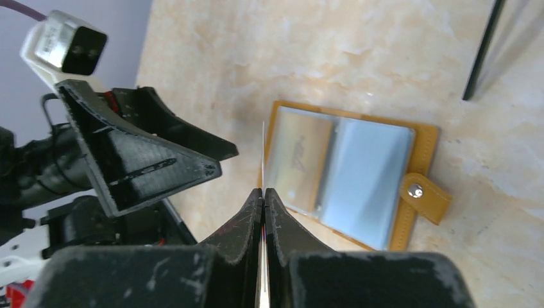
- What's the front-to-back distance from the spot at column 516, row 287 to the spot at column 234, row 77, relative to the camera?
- ~7.3 in
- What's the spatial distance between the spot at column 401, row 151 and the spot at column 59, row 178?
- ~10.9 in
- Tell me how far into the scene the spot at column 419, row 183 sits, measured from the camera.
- ~7.3 in
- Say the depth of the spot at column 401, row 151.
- ~7.7 in
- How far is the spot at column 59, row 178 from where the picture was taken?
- ~9.3 in
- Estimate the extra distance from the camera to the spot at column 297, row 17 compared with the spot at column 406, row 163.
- ~3.4 in
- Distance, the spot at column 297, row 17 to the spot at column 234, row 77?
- ~4.3 in
